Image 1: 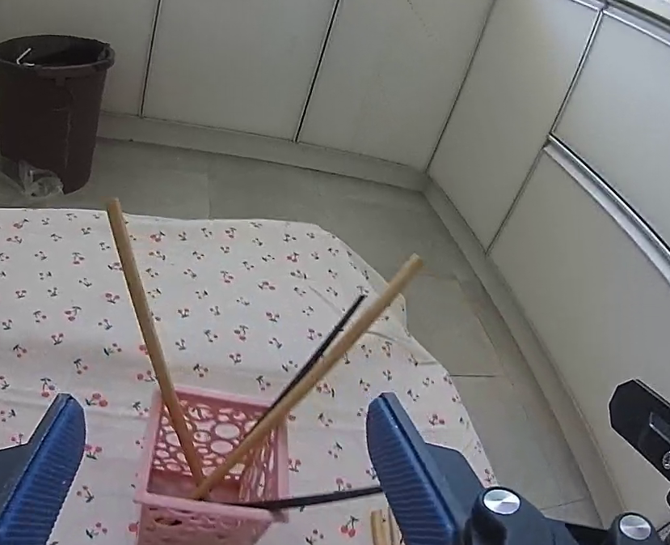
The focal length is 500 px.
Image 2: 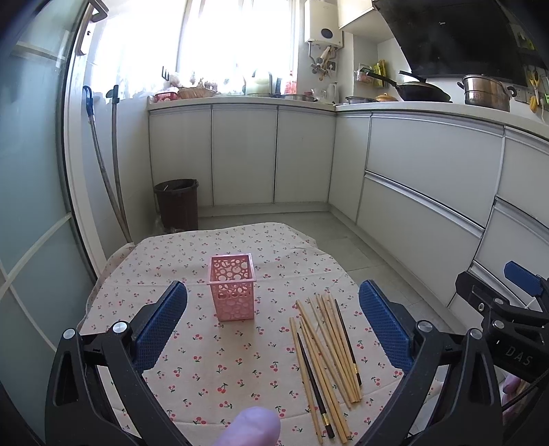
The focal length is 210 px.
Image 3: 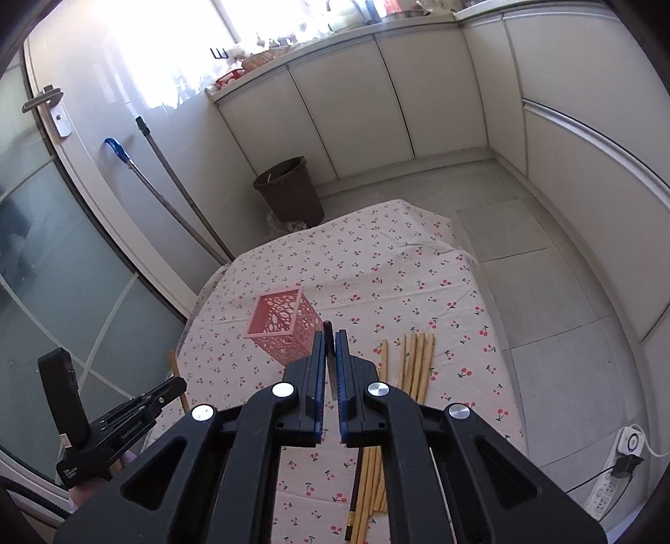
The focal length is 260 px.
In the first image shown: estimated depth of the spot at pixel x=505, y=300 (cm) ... 110.6
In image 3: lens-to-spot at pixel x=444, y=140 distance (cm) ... 102.2
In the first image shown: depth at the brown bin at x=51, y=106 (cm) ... 77.4
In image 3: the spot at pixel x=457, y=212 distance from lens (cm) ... 88.2
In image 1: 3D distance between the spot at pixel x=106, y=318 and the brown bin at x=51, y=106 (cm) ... 60.6
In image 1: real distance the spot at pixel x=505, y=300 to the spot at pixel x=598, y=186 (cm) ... 36.2
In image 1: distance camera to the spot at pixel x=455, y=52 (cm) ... 119.9
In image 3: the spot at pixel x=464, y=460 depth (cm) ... 4.5
